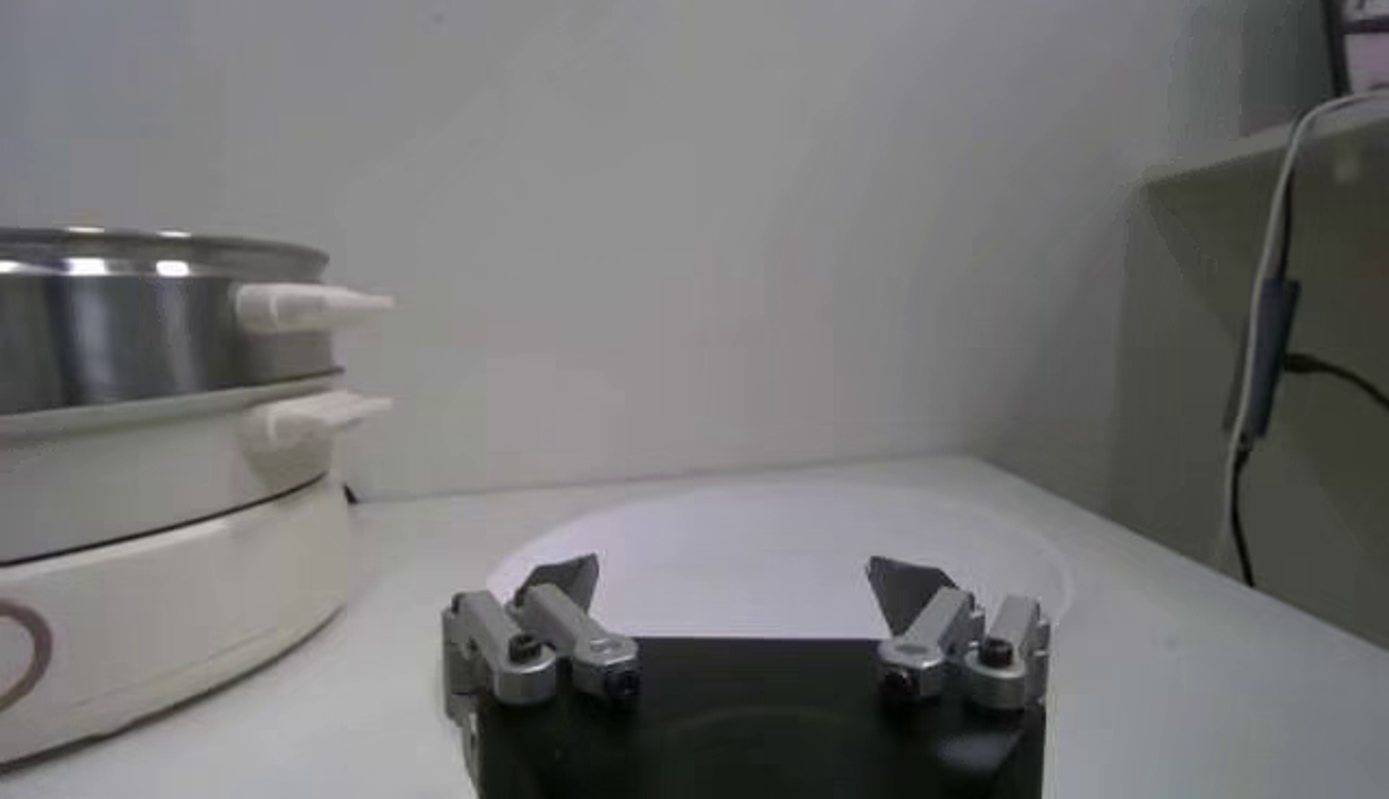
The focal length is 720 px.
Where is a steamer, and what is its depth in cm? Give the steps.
Position in the image: (150, 437)
Endpoints: (195, 235), (195, 695)
Apparent size = 695 - 235 = 460 px
Actual size ≈ 21.4 cm
Depth = focal length · actual size / apparent size = 720 · 21.4 / 460 = 33.5 cm
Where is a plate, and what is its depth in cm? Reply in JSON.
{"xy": [782, 554], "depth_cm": 47.9}
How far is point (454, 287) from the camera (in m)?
0.705
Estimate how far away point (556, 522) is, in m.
0.602
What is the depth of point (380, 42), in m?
0.669
